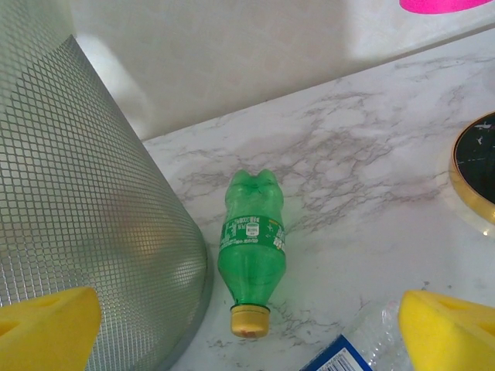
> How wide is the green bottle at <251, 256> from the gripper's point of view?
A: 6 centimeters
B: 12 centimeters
A
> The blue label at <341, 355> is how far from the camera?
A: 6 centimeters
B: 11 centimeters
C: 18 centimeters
C
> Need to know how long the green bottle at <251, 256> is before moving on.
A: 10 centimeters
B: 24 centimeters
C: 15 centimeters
C
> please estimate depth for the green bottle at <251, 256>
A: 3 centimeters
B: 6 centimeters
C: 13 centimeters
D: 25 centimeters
D
